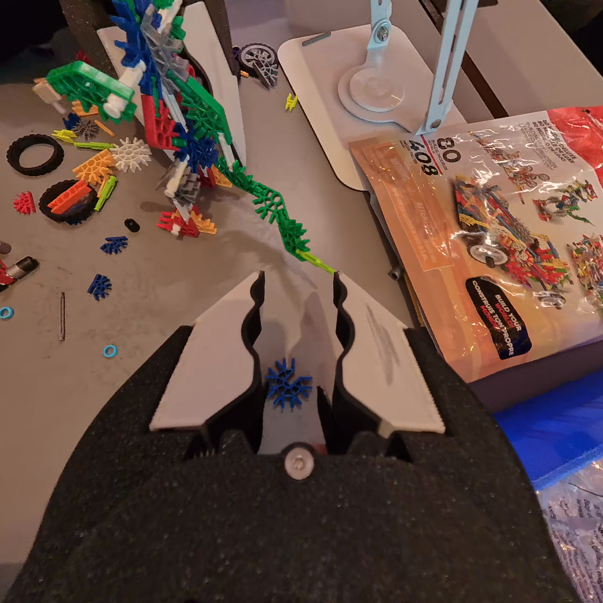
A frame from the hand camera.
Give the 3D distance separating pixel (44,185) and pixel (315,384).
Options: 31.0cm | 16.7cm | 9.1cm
31.0cm

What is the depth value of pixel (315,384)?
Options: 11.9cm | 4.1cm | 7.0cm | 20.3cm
20.3cm

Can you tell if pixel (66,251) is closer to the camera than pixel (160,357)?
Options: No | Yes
No

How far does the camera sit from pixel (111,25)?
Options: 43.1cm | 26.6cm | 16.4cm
16.4cm

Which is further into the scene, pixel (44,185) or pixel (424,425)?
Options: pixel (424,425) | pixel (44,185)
pixel (44,185)

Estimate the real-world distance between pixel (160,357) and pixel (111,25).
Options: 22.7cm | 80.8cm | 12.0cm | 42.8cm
22.7cm

